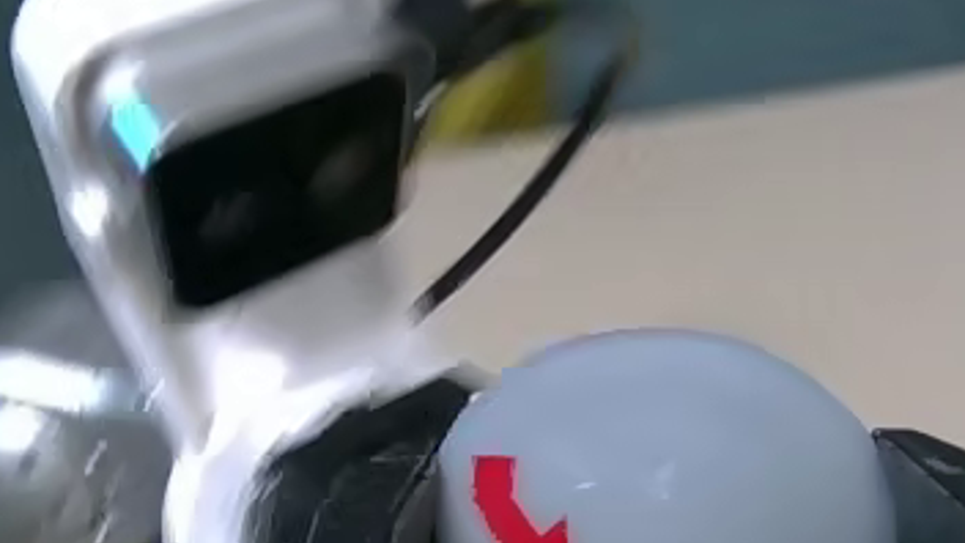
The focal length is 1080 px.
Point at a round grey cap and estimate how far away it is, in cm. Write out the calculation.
Pixel: (664, 527)
Endpoints: (440, 525), (895, 525)
Size in the image = 895 − 440 = 455 px
True size ≈ 4.9 cm
Distance from the camera = focal length × true size ÷ size in the image = 1080 × 4.9 ÷ 455 = 11.6 cm
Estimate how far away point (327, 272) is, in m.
0.181
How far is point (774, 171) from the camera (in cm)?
61.9
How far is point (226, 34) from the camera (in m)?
0.144
